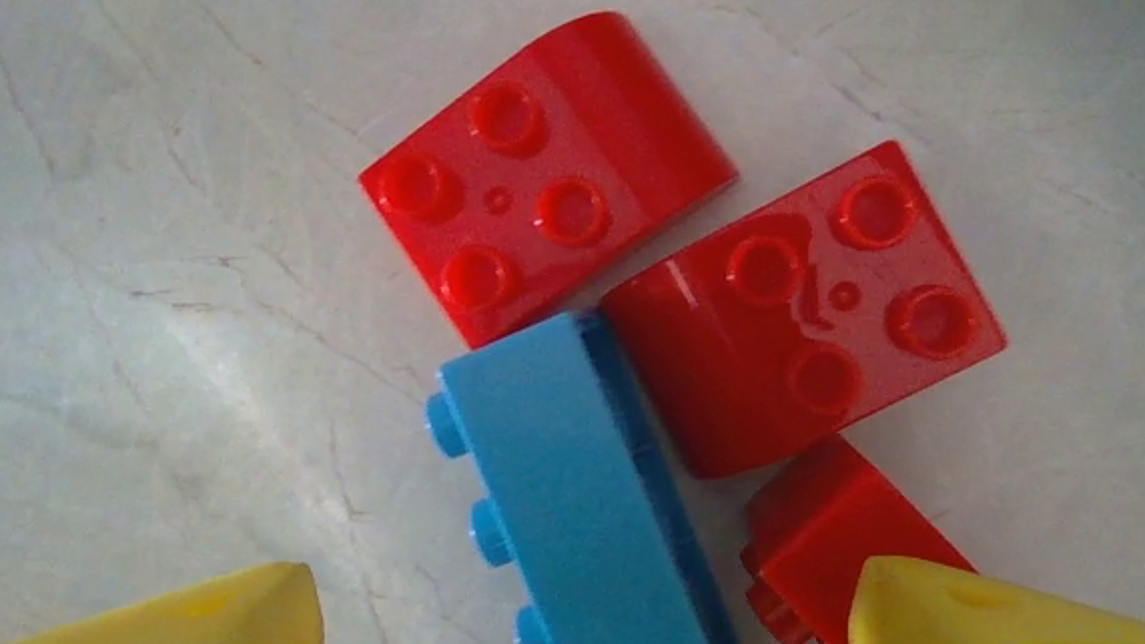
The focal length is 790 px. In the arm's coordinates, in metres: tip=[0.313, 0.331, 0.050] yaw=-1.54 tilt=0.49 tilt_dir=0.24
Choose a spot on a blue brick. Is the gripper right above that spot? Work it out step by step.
Blue brick: at (584, 564)
Going straight down, the gripper lands at: (591, 587)
Gap right in the picture ≈ -0.001 m
Gap up in the picture ≈ 0.003 m
Picture right, in the arm's axes = (cos(yaw), sin(yaw)) = (cos(-1.54), sin(-1.54)) = (0.031, -1.000)
Picture up, in the arm's axes = (-sin(yaw), cos(yaw)) = (1.000, 0.031)
Move = gap right * picture right + gap up * picture up = -0.001 * (0.031, -1.000) + 0.003 * (1.000, 0.031) = (0.003, 0.001) m
Goal = tip + move = (0.313, 0.331) + (0.003, 0.001) = (0.316, 0.332) m
Distance to move = sqrt(0.003^2 + 0.001^2) = 0.003 m
Lined up (within 0.02 m)? 0.003 < 0.02, so yes
